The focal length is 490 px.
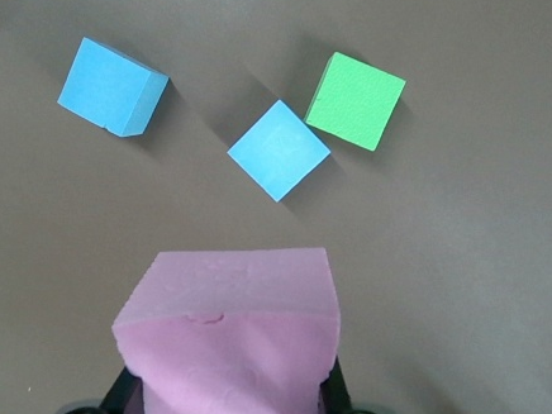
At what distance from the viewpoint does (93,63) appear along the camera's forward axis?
1.286 feet

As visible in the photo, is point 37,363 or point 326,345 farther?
point 37,363

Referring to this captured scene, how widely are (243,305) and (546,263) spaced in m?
0.434

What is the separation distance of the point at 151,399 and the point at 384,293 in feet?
1.245

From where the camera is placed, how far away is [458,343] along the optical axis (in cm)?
49.3

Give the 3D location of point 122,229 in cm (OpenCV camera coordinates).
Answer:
(-15.2, 2.3, 48.1)

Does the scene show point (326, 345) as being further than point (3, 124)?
No

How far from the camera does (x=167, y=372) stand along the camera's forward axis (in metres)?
0.132

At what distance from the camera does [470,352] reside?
0.495 metres

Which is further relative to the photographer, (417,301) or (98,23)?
(417,301)

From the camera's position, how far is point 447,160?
1.498ft

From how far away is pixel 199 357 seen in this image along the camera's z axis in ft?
0.430

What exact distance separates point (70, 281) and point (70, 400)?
13.8cm

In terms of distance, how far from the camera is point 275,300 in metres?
0.135

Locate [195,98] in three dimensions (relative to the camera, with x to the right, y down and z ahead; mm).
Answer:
(-75, -101, 453)

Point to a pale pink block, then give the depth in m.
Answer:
[229,375], 0.132 m

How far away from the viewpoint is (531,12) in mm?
428

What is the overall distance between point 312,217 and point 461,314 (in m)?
0.178
